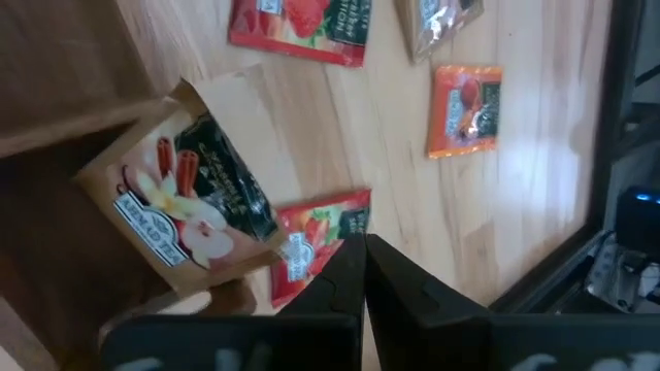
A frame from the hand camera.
Depth of the point at column 74, row 24 from the viewer? Tell me briefly. Answer: The camera is 12.2 cm from the point at column 74, row 24.
Depth of the point at column 41, row 216 from the viewer? Tell me briefly. Answer: The camera is 13.1 cm from the point at column 41, row 216.
Depth of the dark brown sachet at column 191, row 210 from the viewer? Tell me briefly. Answer: The camera is 11.8 cm from the dark brown sachet at column 191, row 210.
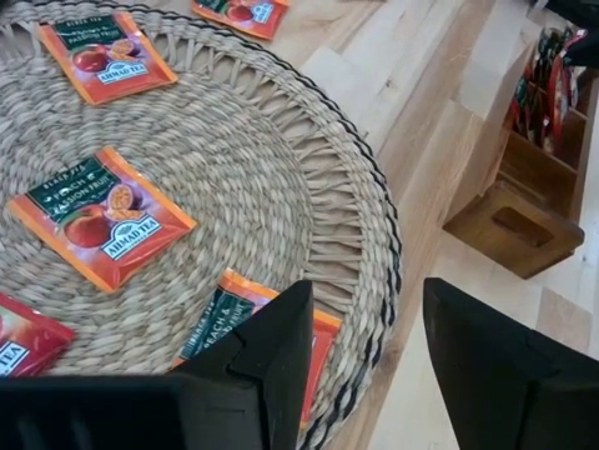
Depth of the point at column 92, row 253 from the viewer? Tell me briefly. Answer: The camera is 22.7 cm from the point at column 92, row 253.
Depth of the woven mat at column 246, row 164 from the viewer? Tell me briefly. Answer: The camera is 28.6 cm from the woven mat at column 246, row 164.
Depth of the point at column 40, row 188 from the viewer? Tell me briefly. Answer: The camera is 24.0 cm from the point at column 40, row 188.
